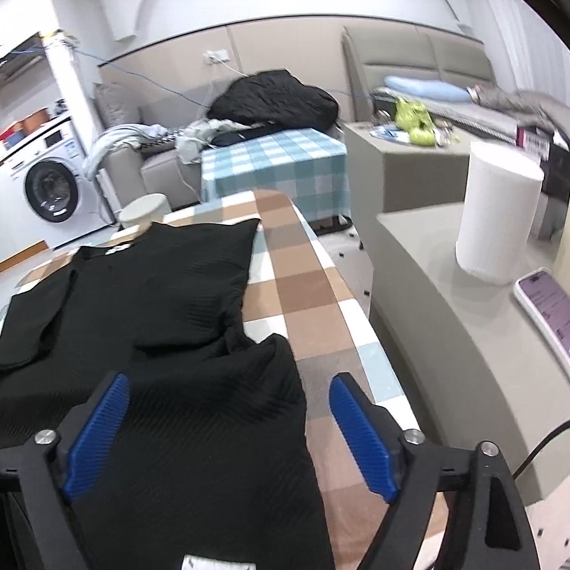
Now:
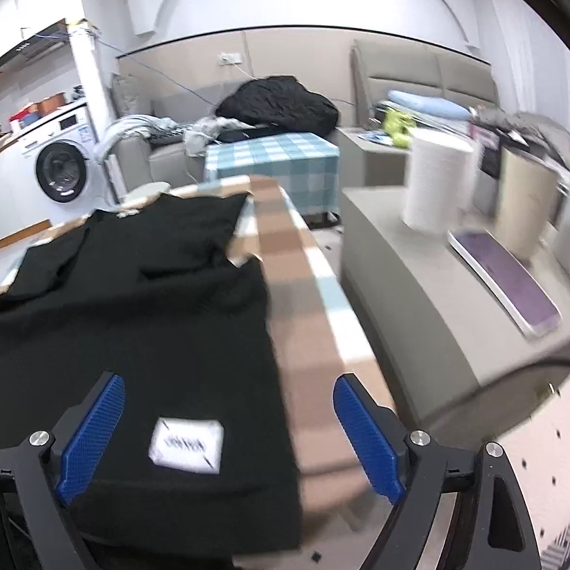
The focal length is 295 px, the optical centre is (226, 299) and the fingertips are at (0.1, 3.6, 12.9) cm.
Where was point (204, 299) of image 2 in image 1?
[222, 399]
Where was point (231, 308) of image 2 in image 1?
[258, 411]
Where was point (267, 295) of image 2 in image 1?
[300, 392]
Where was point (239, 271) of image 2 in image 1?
[261, 353]
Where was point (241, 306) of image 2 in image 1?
[270, 409]
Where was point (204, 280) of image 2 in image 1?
[218, 370]
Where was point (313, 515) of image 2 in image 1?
out of view
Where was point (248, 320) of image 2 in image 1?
[281, 430]
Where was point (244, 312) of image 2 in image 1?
[275, 419]
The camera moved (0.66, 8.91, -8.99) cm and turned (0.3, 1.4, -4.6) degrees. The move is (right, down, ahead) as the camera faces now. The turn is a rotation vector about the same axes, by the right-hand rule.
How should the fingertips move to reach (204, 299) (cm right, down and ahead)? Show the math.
In image 1: (222, 399)
Lens distortion: small
With the camera's turn undone = (222, 399) rotated by (-0.3, -1.4, 4.6) degrees = (207, 400)
Parallax in y = 400 - 299 = 101 px
Pixels from centre = 400 - 299 = 101 px
Depth = (focal length * move down - pixels from centre * move ahead) / parallax = (295 * 8.91 - 101 * (-8.99)) / 101 = (2628.45 - (-907.99)) / 101 = 3536.44 / 101 = 35.0 cm
Right of the camera = (x - centre x) * depth / focal length = (204 - 226) * 35.0 / 295 = -2.6 cm
Down from the camera = (y - centre y) * depth / focal length = (299 - 299) * 35.0 / 295 = 0.0 cm
Offset = (right, down, depth) - fingertips = (-2.6, 0.0, 35.0) - (0.1, 3.6, 12.9) = (-2.7, -3.6, 22.1) cm
If I closed now, would that point be between the fingertips? no
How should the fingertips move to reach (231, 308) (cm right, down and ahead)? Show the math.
In image 1: (258, 411)
Lens distortion: small
With the camera's turn undone = (258, 411) rotated by (-0.3, -1.4, 4.6) degrees = (242, 414)
Parallax in y = 414 - 308 = 106 px
Pixels from centre = 414 - 299 = 115 px
Depth = (focal length * move down - pixels from centre * move ahead) / parallax = (295 * 8.91 - 115 * (-8.99)) / 106 = (2628.45 - (-1033.85)) / 106 = 3662.3 / 106 = 34.6 cm
Right of the camera = (x - centre x) * depth / focal length = (231 - 226) * 34.6 / 295 = 0.6 cm
Down from the camera = (y - centre y) * depth / focal length = (308 - 299) * 34.6 / 295 = 1.1 cm
Offset = (right, down, depth) - fingertips = (0.6, 1.1, 34.6) - (0.1, 3.6, 12.9) = (0.5, -2.5, 21.7) cm
If I closed now, would that point be between the fingertips? no
